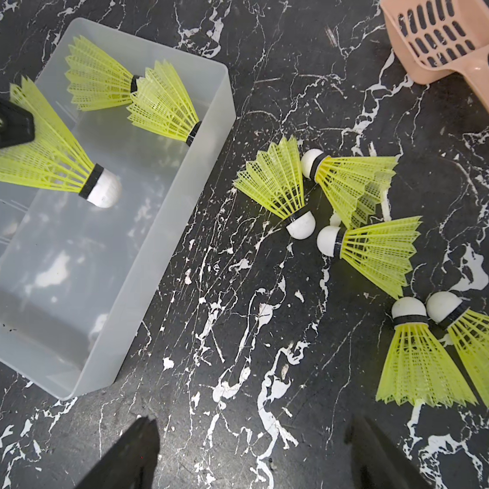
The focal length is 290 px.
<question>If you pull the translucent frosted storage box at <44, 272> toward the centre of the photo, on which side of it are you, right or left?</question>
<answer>right</answer>
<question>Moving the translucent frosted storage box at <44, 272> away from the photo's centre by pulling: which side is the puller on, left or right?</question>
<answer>left</answer>
